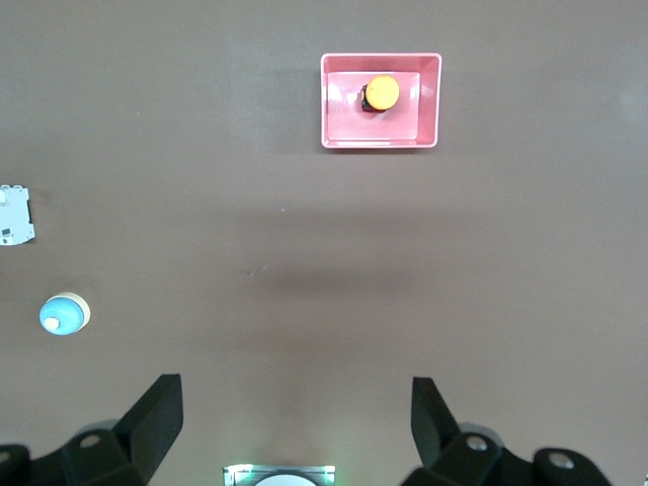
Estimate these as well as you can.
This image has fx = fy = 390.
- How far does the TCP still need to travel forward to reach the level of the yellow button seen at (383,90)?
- 32 centimeters.
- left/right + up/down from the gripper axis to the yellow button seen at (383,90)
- Right 8 centimeters and up 20 centimeters.
